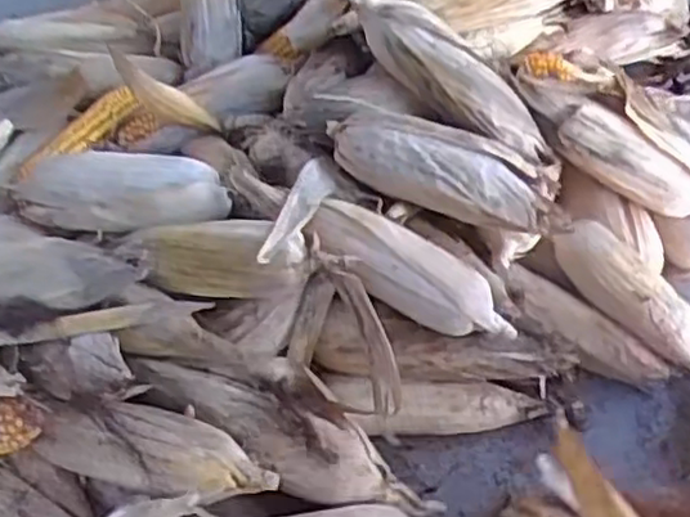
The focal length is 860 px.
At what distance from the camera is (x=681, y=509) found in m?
0.667

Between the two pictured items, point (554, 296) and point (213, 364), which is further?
point (554, 296)

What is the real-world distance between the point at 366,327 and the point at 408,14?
0.921 feet

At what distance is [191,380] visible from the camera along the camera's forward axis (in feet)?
2.148

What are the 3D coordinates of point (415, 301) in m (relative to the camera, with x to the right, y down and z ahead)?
(0.056, 0.035, 0.689)

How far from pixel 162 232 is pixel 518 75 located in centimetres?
35.1

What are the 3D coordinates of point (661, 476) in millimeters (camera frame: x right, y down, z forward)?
(264, 182, 719)

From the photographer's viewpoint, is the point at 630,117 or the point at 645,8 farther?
the point at 645,8

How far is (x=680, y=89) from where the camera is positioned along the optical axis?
97.8 cm

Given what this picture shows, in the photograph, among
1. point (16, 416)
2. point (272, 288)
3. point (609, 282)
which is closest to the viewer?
point (16, 416)

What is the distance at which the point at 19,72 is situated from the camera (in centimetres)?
87.3

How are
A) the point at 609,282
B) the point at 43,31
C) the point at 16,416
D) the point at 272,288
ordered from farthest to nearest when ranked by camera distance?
the point at 43,31
the point at 609,282
the point at 272,288
the point at 16,416

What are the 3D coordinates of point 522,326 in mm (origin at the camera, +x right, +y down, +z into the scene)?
(149, 57, 725)

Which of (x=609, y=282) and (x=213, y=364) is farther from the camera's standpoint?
(x=609, y=282)

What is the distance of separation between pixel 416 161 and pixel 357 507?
28.7 centimetres

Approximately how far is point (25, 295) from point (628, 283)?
50.2 centimetres

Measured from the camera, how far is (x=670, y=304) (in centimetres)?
75.0

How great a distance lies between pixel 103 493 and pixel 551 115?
0.509 metres

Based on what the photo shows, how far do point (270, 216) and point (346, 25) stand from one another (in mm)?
227

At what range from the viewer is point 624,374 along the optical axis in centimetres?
76.9

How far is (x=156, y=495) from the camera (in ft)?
1.997

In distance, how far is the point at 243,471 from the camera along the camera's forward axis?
61.6 centimetres

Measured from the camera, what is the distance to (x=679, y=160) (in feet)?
2.623
